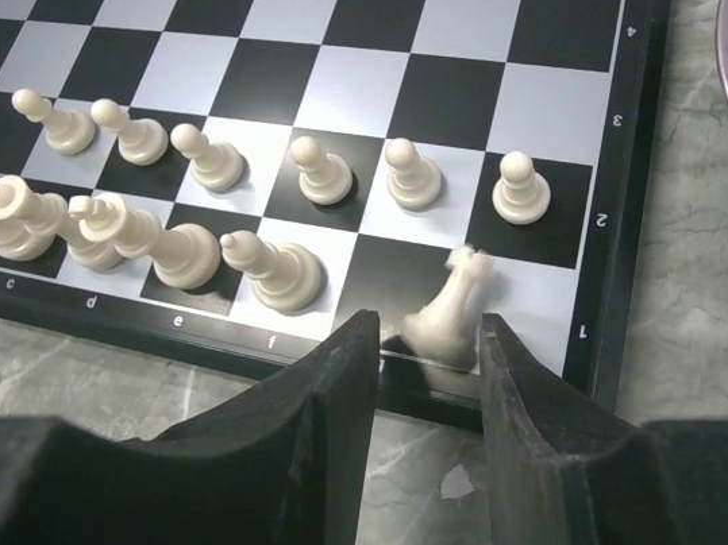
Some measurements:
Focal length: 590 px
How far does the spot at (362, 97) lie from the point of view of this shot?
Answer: It's 7.4in away.
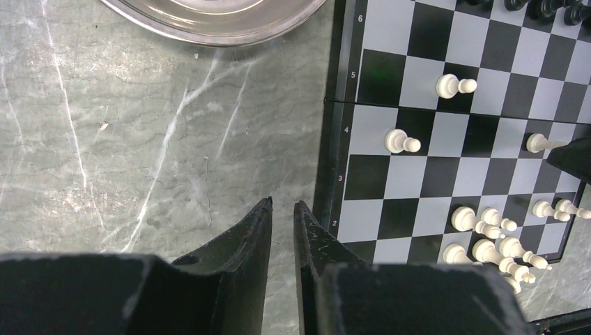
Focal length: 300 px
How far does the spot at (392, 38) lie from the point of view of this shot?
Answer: It's 7.3in away.
